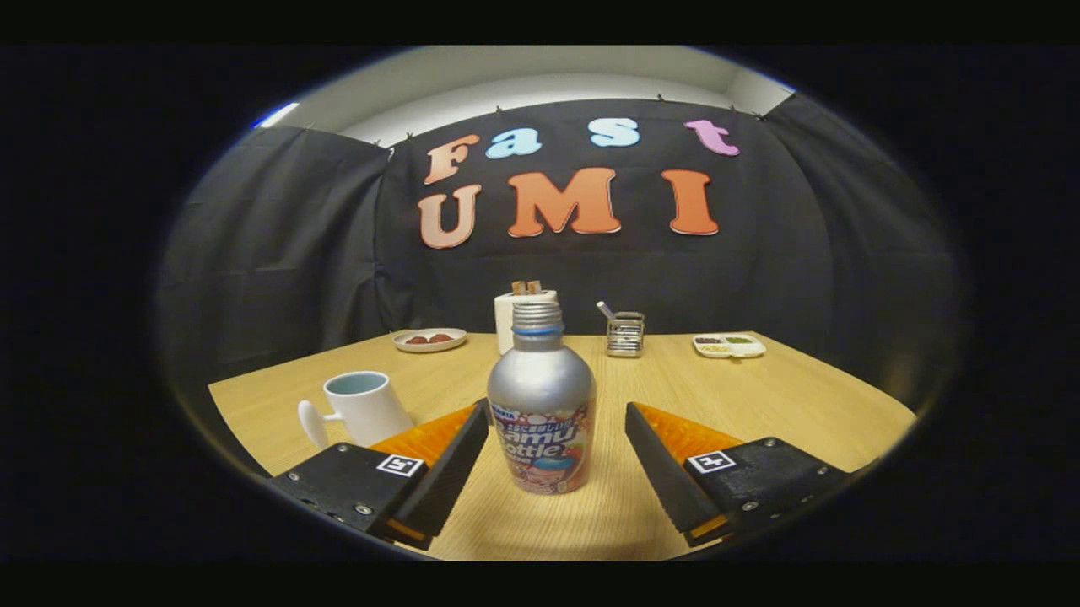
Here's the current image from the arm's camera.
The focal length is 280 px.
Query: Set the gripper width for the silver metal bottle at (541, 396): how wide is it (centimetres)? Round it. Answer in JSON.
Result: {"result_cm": 7}
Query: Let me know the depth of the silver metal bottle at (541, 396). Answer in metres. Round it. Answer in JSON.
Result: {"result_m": 0.16}
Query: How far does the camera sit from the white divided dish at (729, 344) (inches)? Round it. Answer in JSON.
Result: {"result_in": 23}
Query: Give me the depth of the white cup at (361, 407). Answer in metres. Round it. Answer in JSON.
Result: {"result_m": 0.22}
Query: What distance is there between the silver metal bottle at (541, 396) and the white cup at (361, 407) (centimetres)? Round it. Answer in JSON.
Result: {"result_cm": 21}
